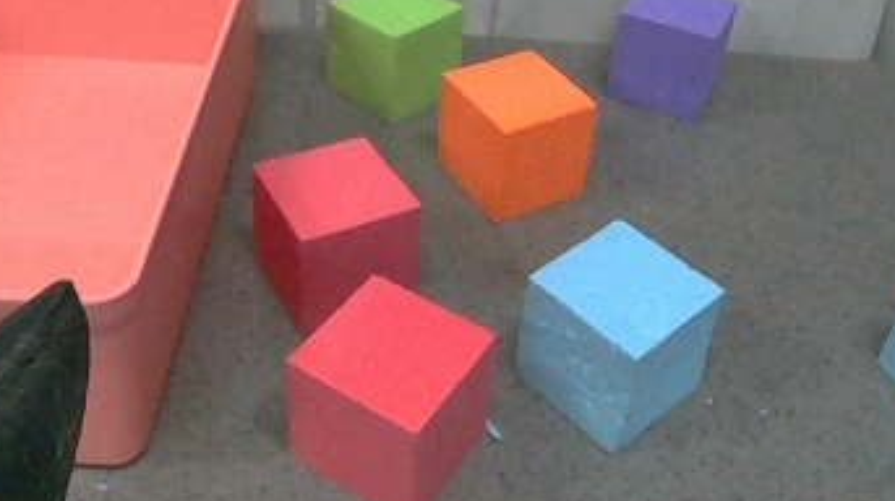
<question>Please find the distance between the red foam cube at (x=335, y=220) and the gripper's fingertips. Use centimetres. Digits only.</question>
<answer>35.9</answer>
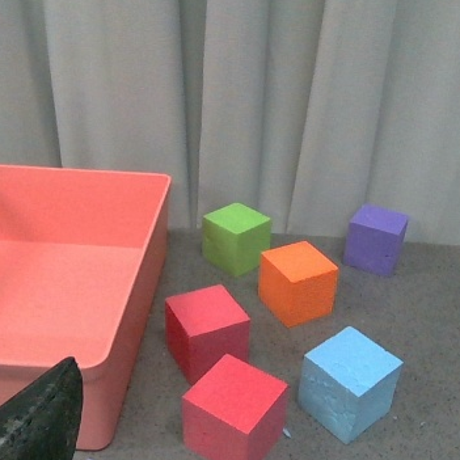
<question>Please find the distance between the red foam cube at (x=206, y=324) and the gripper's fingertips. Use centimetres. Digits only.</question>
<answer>36.0</answer>
